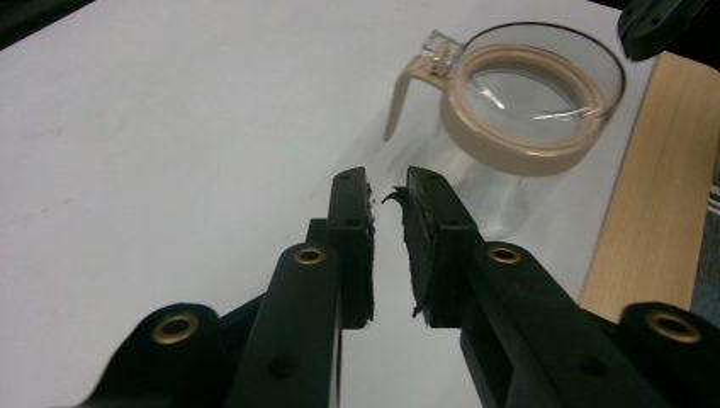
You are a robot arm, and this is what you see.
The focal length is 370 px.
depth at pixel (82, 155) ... 27cm
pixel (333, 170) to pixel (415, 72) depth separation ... 7cm
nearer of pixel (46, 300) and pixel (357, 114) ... pixel (46, 300)
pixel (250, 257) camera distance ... 23cm
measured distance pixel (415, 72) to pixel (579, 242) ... 16cm
